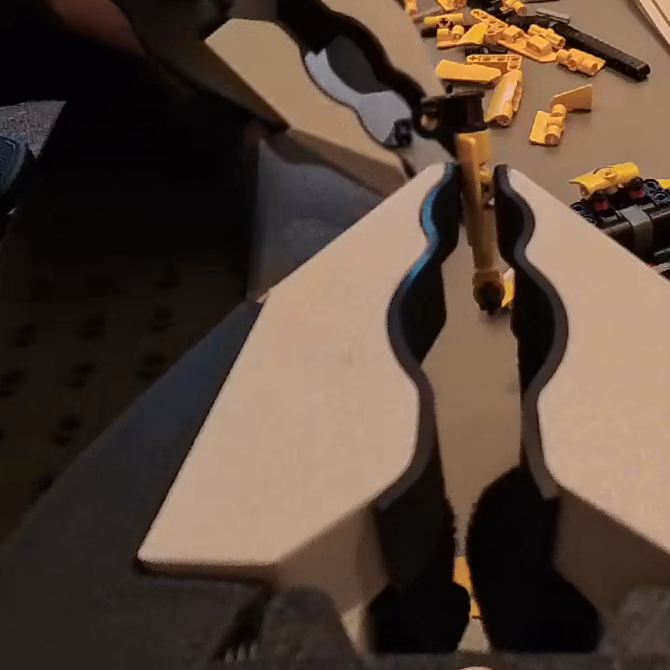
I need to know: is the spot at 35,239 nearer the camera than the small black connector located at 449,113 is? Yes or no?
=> no
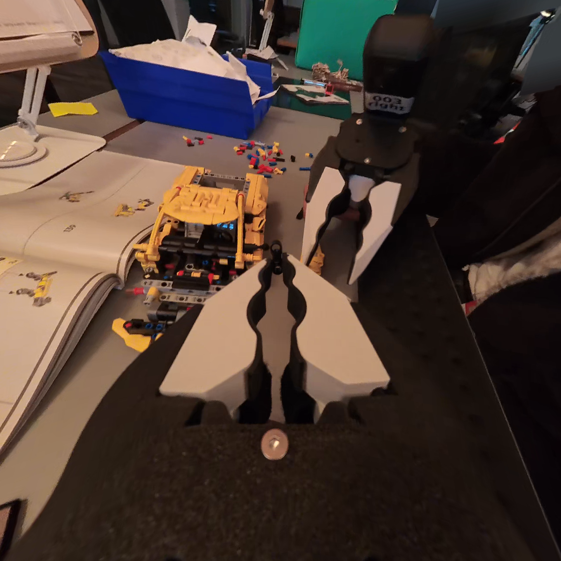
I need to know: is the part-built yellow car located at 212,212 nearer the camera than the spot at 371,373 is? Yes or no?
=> no
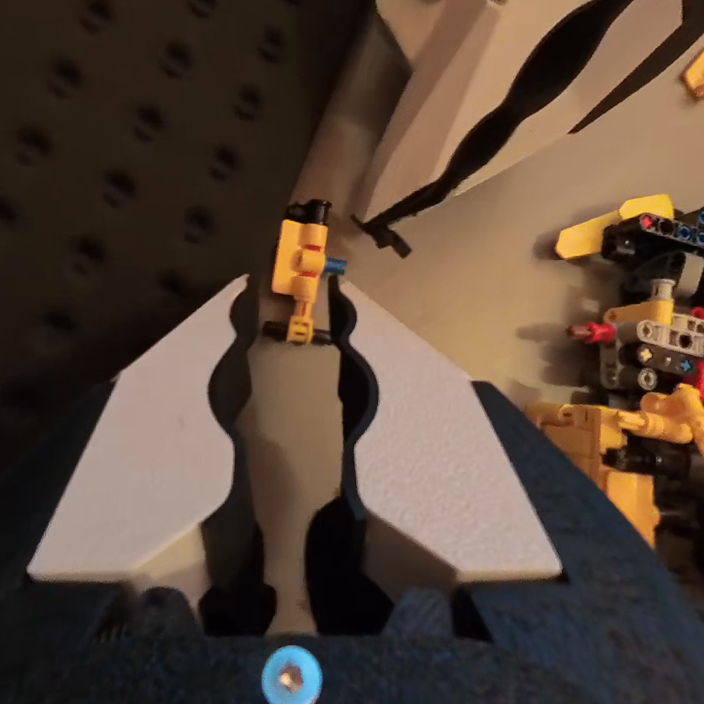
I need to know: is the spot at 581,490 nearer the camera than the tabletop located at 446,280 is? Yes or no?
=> yes
